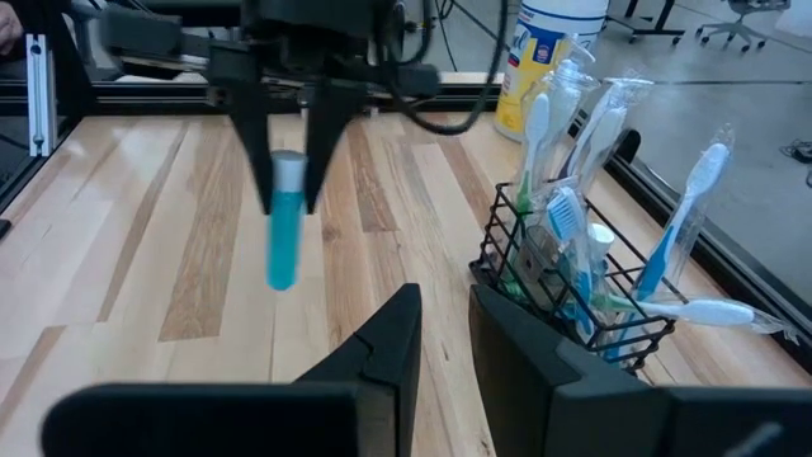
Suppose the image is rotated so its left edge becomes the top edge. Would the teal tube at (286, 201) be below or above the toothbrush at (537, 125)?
above

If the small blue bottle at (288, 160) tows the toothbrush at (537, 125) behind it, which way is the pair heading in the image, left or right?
left

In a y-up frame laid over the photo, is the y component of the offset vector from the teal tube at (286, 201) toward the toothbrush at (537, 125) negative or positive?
positive

